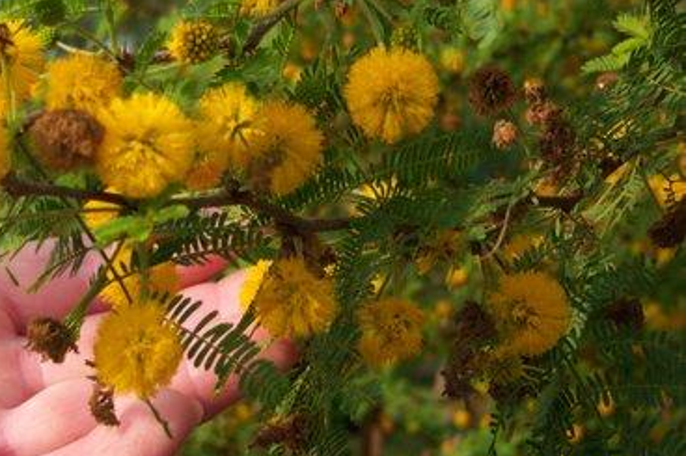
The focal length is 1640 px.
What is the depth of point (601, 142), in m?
0.307
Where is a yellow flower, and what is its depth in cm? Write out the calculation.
Location: (137, 348)
Endpoints: (129, 393), (146, 298)
Size in pixels = √((146 − 129)² + (393 − 298)²) = 97 px
Actual size ≈ 1.5 cm
Depth = focal length × actual size / size in pixels = 1640 × 1.5 / 97 = 25.4 cm
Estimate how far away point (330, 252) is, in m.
0.281
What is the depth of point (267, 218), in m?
0.272
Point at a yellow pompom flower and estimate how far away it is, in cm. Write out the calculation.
Location: (144, 146)
Endpoints: (131, 196), (157, 95)
Size in pixels = √((157 − 131)² + (196 − 95)²) = 104 px
Actual size ≈ 1.5 cm
Depth = focal length × actual size / size in pixels = 1640 × 1.5 / 104 = 23.7 cm
